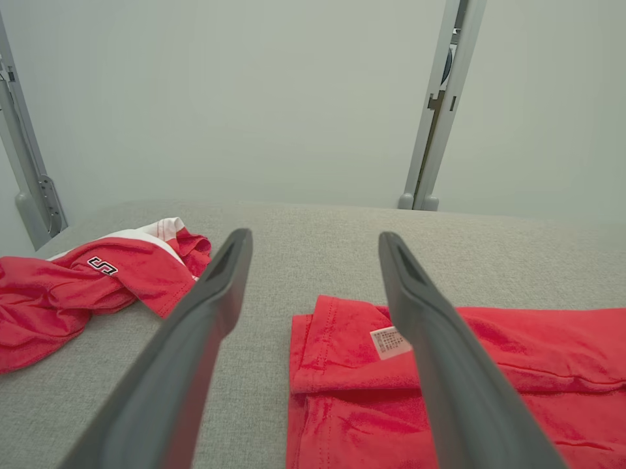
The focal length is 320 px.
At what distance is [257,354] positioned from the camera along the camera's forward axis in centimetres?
25.4

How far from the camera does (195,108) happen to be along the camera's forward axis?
0.75m

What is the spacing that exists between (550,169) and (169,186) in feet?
3.37

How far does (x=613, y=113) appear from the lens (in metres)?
0.77

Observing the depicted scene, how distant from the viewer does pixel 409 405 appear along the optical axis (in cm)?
22.3

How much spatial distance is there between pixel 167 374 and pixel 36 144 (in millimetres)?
1017

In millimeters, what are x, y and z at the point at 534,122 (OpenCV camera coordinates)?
(555, -282, 784)

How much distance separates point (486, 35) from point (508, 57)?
7.6 cm

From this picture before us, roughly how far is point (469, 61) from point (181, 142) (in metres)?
0.72

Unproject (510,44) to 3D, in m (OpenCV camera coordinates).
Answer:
(0.448, -0.430, 0.697)

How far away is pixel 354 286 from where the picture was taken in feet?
1.07

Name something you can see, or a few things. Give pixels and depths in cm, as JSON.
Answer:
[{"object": "garment", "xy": [540, 391], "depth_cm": 23.5}]

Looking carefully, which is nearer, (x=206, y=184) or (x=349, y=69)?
(x=349, y=69)

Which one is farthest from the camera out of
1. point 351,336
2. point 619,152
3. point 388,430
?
point 619,152

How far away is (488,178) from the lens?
86.3cm

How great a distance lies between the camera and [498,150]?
82.3 cm

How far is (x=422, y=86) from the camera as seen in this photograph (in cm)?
74.5

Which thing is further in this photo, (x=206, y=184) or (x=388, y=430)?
(x=206, y=184)
